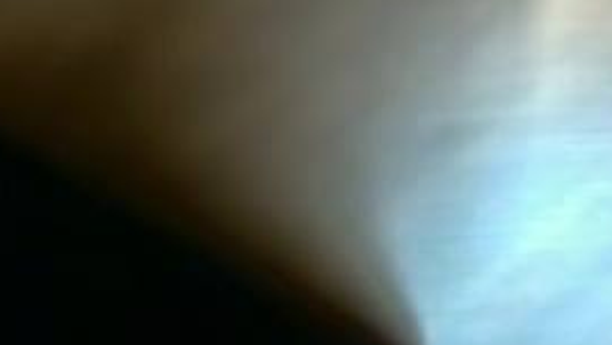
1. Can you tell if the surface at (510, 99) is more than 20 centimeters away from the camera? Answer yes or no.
No
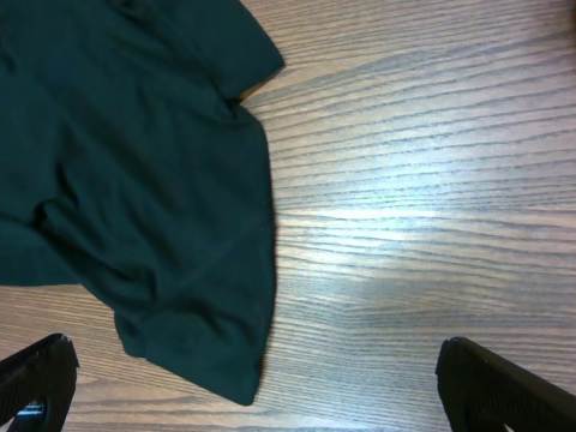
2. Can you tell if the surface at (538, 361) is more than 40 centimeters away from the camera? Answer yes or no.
No
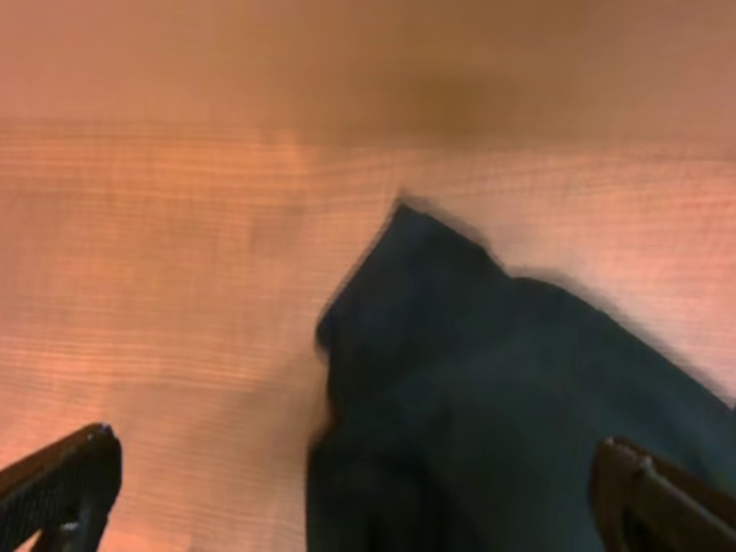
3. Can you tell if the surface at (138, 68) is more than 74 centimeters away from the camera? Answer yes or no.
No
